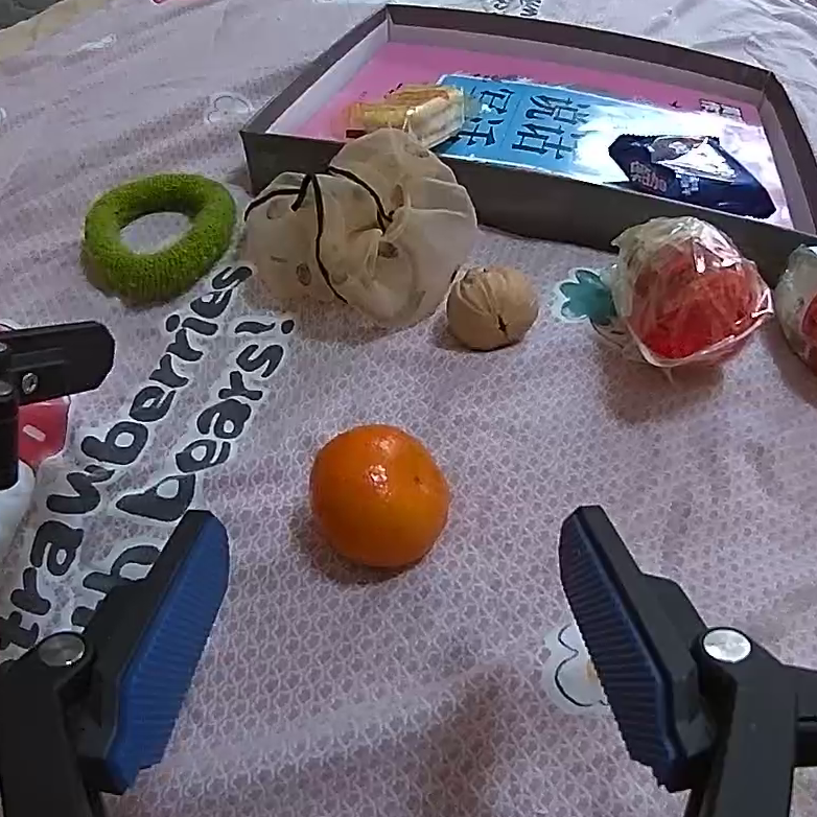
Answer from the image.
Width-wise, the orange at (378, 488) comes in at 1.4 in.
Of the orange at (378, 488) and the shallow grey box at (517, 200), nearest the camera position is the orange.
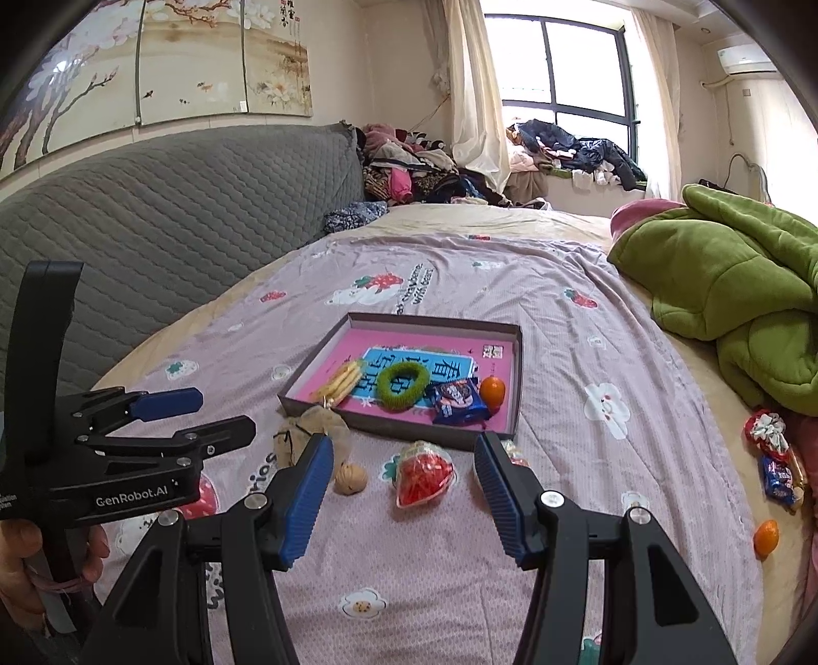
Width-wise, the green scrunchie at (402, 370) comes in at 3.0 in.
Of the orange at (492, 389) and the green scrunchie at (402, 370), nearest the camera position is the orange.
